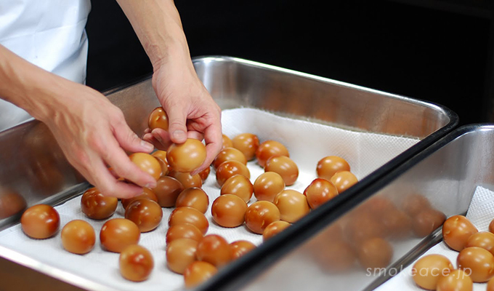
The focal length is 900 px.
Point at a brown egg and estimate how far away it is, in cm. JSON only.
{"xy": [119, 234], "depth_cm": 113.4}
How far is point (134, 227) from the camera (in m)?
1.153
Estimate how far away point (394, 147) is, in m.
1.317
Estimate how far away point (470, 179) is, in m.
1.228
